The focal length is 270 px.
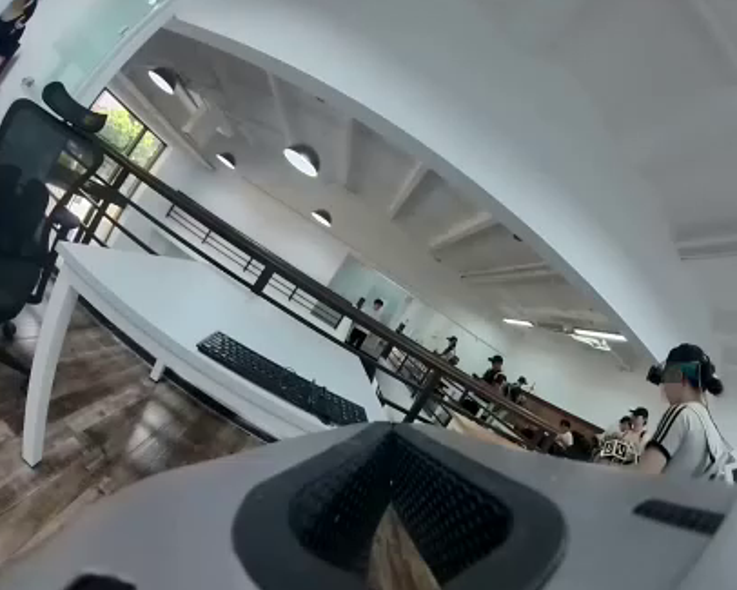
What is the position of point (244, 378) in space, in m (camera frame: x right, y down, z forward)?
(-0.255, 0.170, 0.529)

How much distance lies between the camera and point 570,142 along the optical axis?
5.218 ft

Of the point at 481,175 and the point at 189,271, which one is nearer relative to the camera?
the point at 189,271

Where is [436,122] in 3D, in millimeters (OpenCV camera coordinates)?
(425, -1124, 1572)

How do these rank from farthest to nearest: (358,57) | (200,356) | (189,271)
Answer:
(358,57) > (189,271) > (200,356)

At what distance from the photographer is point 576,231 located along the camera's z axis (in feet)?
5.65

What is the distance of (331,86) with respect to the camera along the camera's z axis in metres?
1.48

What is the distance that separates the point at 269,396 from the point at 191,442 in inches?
39.17

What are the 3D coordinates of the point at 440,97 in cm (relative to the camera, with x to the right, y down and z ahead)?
(45.9, -133.5, 156.8)

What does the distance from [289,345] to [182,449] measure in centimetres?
76.0

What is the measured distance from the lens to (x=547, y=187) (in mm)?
1682

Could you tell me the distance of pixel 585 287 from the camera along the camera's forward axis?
71.59 inches

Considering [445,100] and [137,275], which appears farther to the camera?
[445,100]

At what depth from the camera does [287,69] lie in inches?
58.84

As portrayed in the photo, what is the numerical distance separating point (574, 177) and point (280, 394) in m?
2.33

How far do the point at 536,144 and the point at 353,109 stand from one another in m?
1.31

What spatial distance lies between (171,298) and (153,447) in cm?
80.3

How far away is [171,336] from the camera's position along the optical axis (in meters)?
0.49

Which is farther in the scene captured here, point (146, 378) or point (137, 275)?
point (146, 378)

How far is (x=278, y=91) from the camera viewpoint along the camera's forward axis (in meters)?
3.85

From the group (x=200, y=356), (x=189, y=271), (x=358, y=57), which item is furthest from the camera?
(x=358, y=57)

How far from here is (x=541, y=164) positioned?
1639 mm

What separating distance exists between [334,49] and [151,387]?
7.693 ft
